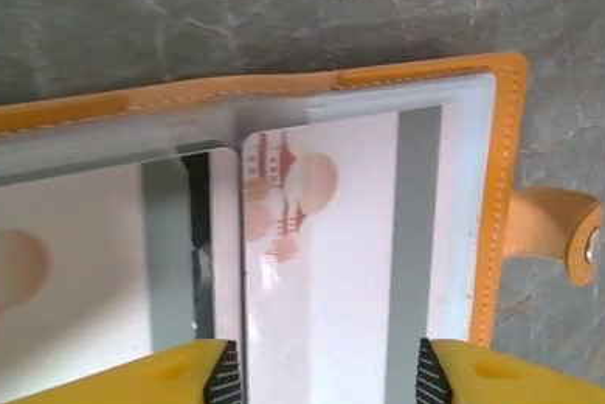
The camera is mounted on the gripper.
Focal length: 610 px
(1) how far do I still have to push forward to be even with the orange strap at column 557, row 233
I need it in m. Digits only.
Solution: 0.064
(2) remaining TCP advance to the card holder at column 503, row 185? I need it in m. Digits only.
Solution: 0.074
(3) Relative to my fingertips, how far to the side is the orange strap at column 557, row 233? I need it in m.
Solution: 0.060 right
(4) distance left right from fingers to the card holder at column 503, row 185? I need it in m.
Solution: 0.047 right
